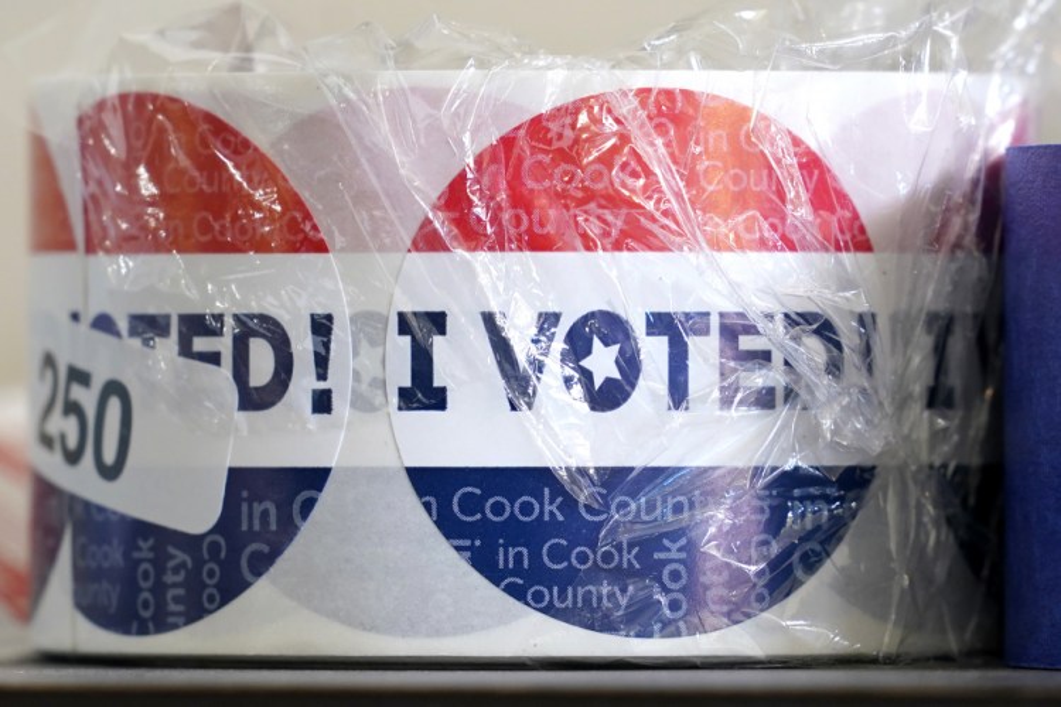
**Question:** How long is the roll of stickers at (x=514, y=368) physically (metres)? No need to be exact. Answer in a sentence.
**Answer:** The physical length of the roll of stickers at (x=514, y=368) comes to roughly 0.09 metres.

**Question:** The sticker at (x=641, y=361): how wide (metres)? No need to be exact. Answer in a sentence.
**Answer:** The real width of the sticker at (x=641, y=361) is roughly 0.05 metres.

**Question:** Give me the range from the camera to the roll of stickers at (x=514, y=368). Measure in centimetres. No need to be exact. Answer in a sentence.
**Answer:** From the viewpoint of this photo, the roll of stickers at (x=514, y=368) is 18 centimetres away.

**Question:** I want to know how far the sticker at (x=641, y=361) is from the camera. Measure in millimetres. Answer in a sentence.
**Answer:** From the viewpoint of this photo, the sticker at (x=641, y=361) is 178 millimetres away.

